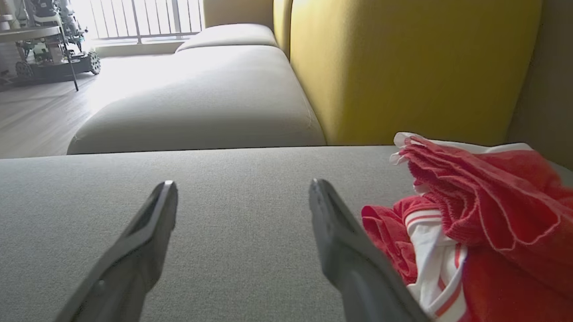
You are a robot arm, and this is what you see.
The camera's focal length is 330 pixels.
Measured from the camera, is the point at (212, 218) farther than the rounded yellow fabric backrest seen at (410, 29)? Reply YES or NO. NO
How far does the point at (418, 123) lie from the point of view of this shot, in mm? Roughly is fine. 554 millimeters
Say whether the point at (169, 3) is located less than 2000 millimeters from the camera that shot this. Reply YES or NO. NO
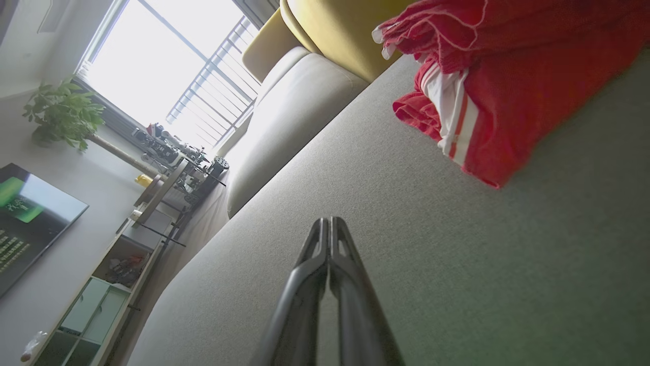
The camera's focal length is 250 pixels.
Measured from the camera, is the point at (282, 266) farther than the point at (128, 180)? Reply YES or NO. NO
How far does the point at (421, 47) lie from the point of view of this shot, in mm? Roughly is fine. 223 millimeters
Say whether the point at (227, 130) is located less than 1000 millimeters from the camera that shot this. Reply YES or NO. NO
